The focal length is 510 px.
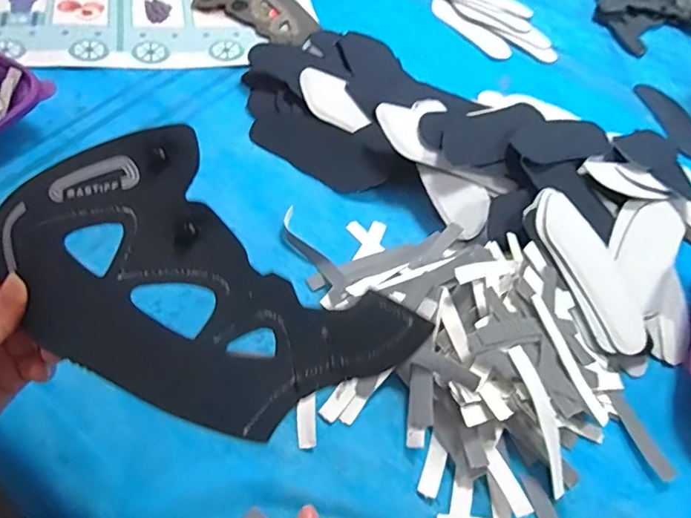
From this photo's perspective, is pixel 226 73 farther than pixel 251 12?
No

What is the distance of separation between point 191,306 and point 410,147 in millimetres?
303

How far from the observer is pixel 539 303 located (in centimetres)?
41.0

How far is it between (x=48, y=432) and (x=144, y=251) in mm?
162

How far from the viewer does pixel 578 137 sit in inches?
21.11

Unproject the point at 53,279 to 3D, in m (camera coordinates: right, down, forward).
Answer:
(-0.143, 0.010, 0.242)

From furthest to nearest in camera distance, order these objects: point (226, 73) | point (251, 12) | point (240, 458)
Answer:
1. point (251, 12)
2. point (226, 73)
3. point (240, 458)

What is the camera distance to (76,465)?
1.019 feet

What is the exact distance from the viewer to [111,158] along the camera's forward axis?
25.4cm

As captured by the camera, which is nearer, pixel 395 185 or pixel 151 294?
pixel 151 294

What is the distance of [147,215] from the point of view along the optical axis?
9.80 inches

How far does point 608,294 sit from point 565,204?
0.086 m

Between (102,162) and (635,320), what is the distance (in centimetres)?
42.8

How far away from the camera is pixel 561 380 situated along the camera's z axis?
0.393 m

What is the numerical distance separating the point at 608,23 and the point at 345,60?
1.362ft

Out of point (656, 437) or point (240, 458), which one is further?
point (656, 437)

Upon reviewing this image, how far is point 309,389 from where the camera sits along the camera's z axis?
0.242m

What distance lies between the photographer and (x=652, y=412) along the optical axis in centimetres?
42.1

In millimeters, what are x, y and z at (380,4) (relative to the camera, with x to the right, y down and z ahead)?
(44, -336, 683)

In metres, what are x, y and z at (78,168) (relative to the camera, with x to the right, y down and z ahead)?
(-0.137, -0.046, 0.254)

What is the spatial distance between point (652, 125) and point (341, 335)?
558 mm

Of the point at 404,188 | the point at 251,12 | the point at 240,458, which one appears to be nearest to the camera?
the point at 240,458

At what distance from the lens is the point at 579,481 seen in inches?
14.88
